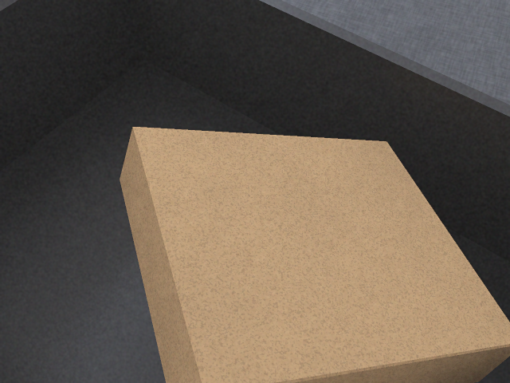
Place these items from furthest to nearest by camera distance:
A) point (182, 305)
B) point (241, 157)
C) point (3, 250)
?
point (3, 250), point (241, 157), point (182, 305)

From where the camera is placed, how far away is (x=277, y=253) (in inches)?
9.74

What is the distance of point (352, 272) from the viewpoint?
254 millimetres

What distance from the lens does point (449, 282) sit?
272mm

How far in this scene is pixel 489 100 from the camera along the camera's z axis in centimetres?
32.9

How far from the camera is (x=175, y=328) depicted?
0.217 meters

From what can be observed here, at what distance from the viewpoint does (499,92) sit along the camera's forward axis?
50.4cm

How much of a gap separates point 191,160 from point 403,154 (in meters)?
0.181

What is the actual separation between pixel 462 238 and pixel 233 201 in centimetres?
22.1

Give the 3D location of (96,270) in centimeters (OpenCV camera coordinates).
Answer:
(-10.9, 5.4, 38.9)

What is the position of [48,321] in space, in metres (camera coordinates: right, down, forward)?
(-0.133, 0.084, 0.367)

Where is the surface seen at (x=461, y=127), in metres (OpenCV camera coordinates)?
(0.126, -0.039, 0.347)

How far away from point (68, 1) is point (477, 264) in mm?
345

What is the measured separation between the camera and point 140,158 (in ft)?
0.863

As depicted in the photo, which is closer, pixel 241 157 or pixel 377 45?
pixel 241 157

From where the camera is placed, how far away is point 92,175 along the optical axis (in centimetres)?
43.7

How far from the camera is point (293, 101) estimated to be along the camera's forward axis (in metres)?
0.427

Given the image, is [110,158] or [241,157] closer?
[241,157]

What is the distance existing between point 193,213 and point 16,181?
24.1 centimetres

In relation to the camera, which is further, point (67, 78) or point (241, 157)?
point (67, 78)

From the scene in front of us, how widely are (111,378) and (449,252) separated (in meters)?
0.211

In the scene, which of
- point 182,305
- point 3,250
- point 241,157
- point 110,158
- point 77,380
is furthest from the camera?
point 110,158

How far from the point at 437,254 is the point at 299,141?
0.094 m
